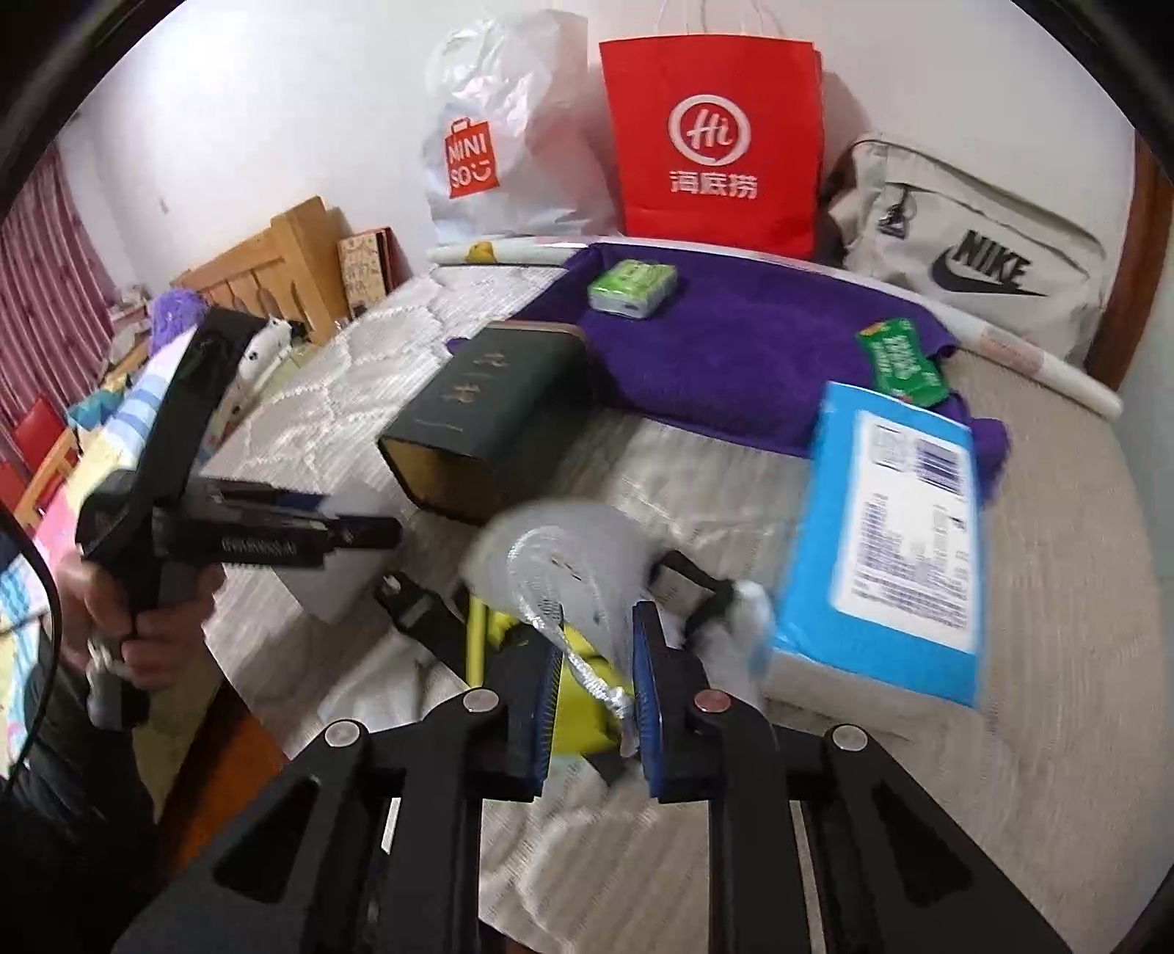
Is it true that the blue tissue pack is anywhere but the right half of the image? no
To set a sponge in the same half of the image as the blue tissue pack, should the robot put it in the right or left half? right
